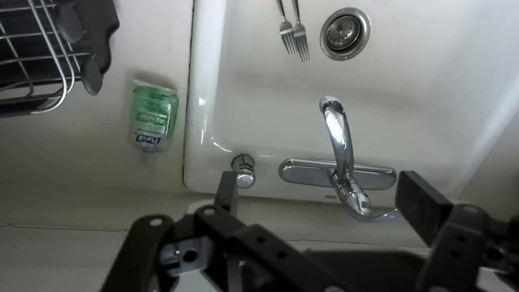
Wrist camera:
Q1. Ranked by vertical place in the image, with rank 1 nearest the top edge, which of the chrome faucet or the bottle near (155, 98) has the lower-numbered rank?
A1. the bottle

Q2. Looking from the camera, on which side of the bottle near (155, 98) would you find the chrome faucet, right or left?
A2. right

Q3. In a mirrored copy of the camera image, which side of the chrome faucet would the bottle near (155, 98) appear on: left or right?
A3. right

